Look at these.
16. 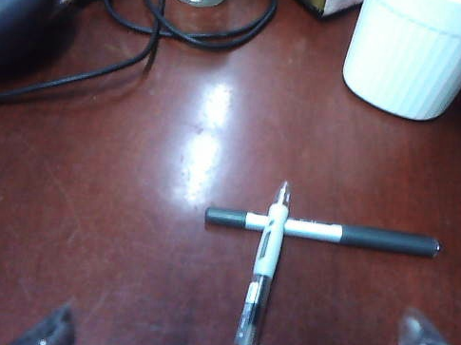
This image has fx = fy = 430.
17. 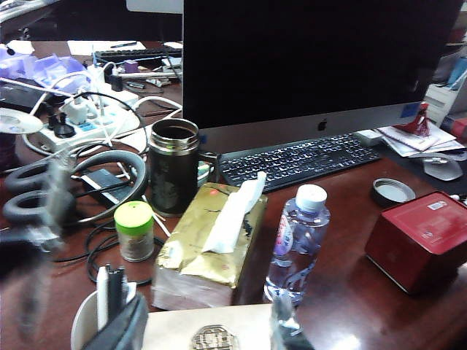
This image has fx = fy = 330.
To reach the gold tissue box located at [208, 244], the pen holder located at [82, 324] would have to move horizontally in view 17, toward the right.
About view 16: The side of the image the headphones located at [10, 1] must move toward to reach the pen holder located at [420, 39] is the right.
